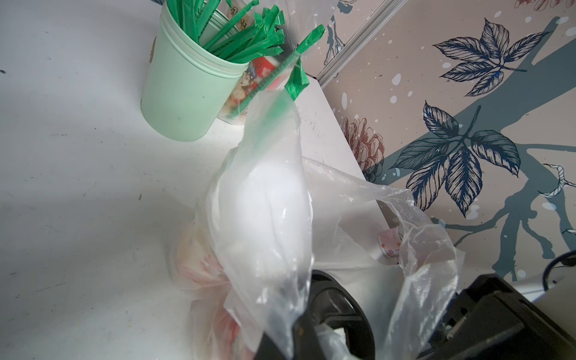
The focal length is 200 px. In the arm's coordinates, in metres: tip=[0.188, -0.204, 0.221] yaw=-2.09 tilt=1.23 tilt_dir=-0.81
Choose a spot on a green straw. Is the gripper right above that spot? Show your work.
Green straw: pixel (237, 18)
Going straight down, the gripper lands at: (166, 320)
Gap right in the image ≈ -0.059 m, after correcting for the viewing angle (in raw pixels, the point is right of the landing spot)
Gap up in the image ≈ 0.304 m
Image right, in the arm's axes = (cos(yaw), sin(yaw)) = (cos(-2.09), sin(-2.09)) = (-0.496, -0.868)
Image up, in the arm's axes = (-sin(yaw), cos(yaw)) = (0.868, -0.496)
Move = gap right × image right + gap up × image up = -0.059 × (-0.496, -0.868) + 0.304 × (0.868, -0.496) = (0.293, -0.100) m
Goal = tip + move = (0.188, -0.204) + (0.293, -0.100) = (0.481, -0.304) m
Distance to move = √(0.293² + (-0.100)²) = 0.310 m
Lined up (within 0.02 m)? 0.310 ≥ 0.02, so no
